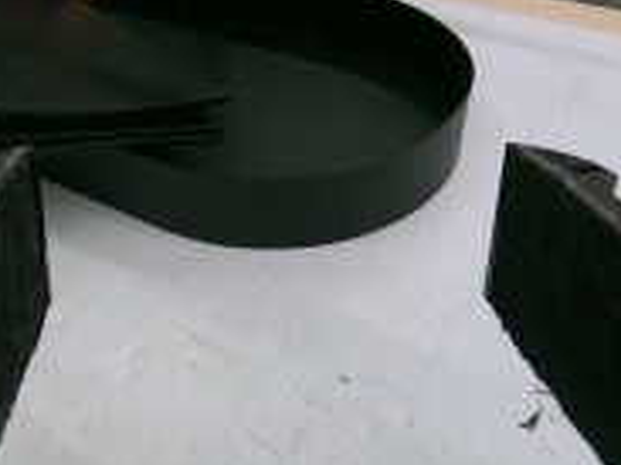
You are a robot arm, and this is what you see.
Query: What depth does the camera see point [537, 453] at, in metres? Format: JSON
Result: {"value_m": 0.195}
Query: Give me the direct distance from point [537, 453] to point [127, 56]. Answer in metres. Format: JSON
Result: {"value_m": 0.198}
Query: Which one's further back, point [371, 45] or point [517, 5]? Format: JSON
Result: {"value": "point [517, 5]"}
